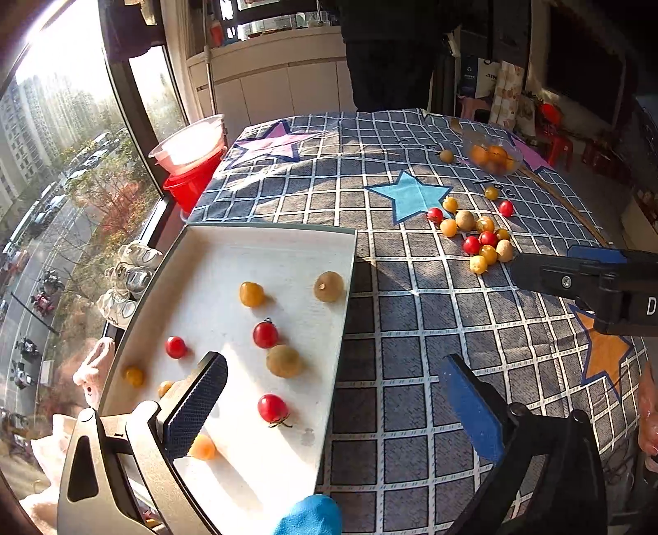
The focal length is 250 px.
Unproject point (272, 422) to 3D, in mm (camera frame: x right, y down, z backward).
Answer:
(-43, 101, -158)

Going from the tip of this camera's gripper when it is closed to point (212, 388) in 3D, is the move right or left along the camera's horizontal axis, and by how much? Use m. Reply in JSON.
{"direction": "left", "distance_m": 0.049}

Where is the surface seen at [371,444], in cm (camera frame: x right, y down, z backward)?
(3.0, 12.2, -16.1)

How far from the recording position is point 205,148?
885 millimetres

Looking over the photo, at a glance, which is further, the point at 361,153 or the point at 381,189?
the point at 361,153

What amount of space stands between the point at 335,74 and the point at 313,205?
1394mm

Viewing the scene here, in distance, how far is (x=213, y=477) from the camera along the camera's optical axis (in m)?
0.14

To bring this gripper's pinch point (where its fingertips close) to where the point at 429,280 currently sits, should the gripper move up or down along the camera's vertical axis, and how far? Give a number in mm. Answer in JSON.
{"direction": "up", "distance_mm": 36}

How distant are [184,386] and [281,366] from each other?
10.6cm

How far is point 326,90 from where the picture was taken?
4.041 ft

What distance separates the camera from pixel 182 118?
4.032 ft

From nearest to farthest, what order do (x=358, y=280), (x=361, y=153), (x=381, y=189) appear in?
(x=358, y=280) → (x=381, y=189) → (x=361, y=153)

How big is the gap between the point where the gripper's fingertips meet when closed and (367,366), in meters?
0.08

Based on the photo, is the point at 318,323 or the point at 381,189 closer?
the point at 318,323

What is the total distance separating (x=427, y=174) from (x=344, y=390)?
13.43 inches

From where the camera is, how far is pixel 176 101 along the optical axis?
3.704 ft

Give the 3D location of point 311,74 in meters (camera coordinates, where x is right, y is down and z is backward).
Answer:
(-0.120, -1.221, -1.132)

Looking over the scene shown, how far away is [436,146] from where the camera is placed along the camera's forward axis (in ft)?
1.34

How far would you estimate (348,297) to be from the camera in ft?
0.66

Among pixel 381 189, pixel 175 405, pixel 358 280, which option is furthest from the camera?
pixel 381 189

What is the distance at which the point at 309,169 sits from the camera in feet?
1.22

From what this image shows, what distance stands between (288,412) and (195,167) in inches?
43.19

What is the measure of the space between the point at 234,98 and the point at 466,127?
4.481ft

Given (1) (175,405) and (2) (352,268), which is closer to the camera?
(1) (175,405)

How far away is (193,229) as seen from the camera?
10.83 inches

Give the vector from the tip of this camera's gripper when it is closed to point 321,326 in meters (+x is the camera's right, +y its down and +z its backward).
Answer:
(-0.009, 0.005, -0.090)

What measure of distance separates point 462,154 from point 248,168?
0.41 meters
